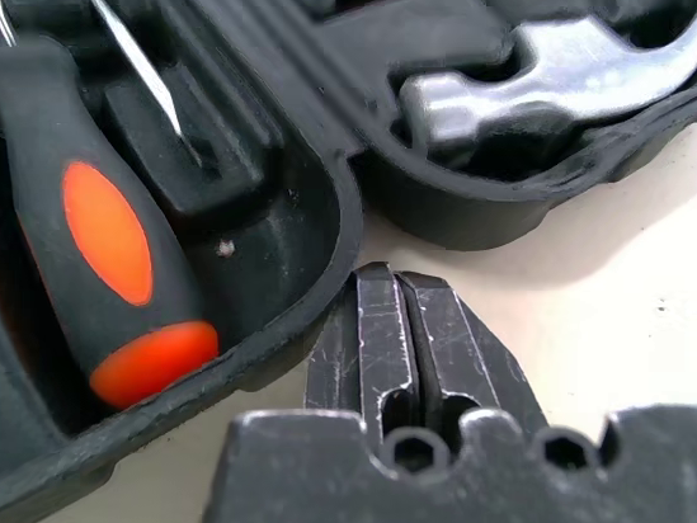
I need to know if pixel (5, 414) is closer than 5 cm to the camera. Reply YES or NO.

NO

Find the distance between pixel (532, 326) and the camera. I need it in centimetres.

11.5 cm

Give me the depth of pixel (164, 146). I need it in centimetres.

11.3 cm

